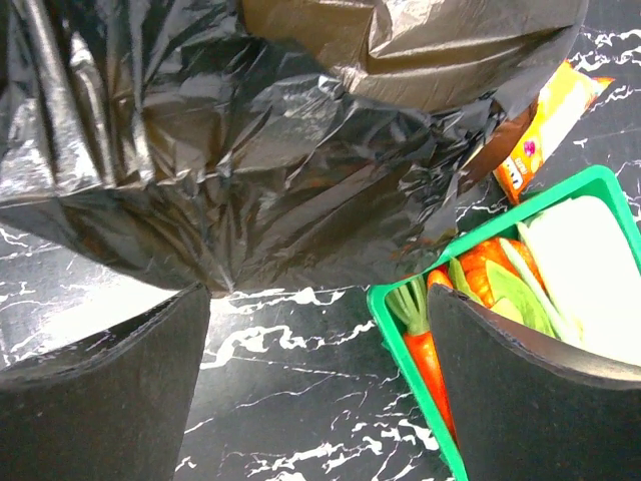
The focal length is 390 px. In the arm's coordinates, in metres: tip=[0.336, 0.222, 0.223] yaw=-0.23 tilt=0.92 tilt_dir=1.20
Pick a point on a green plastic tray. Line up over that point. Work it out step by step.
Green plastic tray: pixel (595, 180)
Spot straight below the gripper: (281, 275)
Error right in the picture ≈ 0.270 m
Error up in the picture ≈ 0.082 m
Picture right, in the arm's axes = (cos(yaw), sin(yaw)) = (cos(-0.23), sin(-0.23)) = (0.974, -0.228)
Picture up, in the arm's axes = (-sin(yaw), cos(yaw)) = (0.228, 0.974)
Move = error right × picture right + error up × picture up = 0.270 × (0.974, -0.228) + 0.082 × (0.228, 0.974) = (0.282, 0.018) m
New position = tip + move = (0.336, 0.222) + (0.282, 0.018) = (0.618, 0.240) m
Distance to move = √(0.282² + 0.018²) = 0.283 m
Lined up to begin with (within 0.02 m)? 0.283 ≥ 0.02, so no
